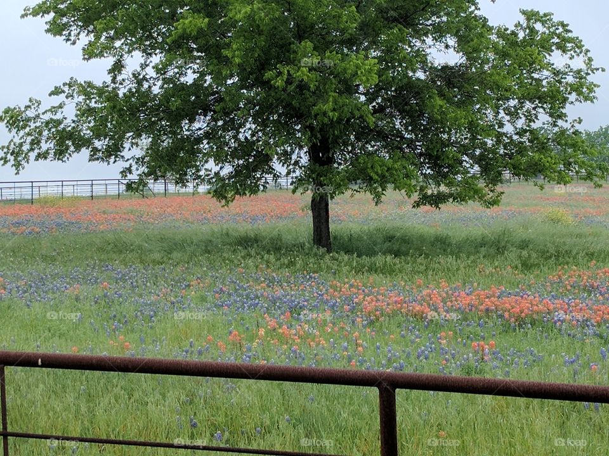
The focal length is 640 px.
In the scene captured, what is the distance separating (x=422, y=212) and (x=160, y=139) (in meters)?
17.2

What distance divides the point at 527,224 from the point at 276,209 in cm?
1248

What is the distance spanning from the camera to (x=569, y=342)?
8.52 meters

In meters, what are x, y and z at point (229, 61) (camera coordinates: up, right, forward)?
(4.38, -1.96, 16.91)

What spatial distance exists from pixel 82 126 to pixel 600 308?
52.7 feet

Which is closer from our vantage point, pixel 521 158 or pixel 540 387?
pixel 540 387

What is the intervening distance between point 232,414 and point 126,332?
12.4ft

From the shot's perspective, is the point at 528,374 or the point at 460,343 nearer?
the point at 528,374

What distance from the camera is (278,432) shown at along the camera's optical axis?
18.9ft

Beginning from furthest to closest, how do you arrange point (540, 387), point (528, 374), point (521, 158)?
point (521, 158) > point (528, 374) > point (540, 387)

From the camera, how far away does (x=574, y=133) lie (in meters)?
20.2

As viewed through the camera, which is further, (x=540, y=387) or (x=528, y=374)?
(x=528, y=374)

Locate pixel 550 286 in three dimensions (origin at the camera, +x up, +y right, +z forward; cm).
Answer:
(-116, 486, 1267)

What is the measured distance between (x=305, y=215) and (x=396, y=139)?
12.3m

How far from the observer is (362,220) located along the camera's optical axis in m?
28.7

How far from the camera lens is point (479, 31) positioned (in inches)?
700

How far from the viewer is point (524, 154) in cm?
1909

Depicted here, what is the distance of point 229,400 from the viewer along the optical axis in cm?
637

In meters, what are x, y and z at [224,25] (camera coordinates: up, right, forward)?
(5.51, -2.16, 17.41)

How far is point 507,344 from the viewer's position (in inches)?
327

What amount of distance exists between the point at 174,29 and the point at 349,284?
9429 mm

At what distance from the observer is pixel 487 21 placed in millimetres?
20281

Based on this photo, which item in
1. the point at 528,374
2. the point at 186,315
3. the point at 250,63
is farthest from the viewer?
the point at 250,63
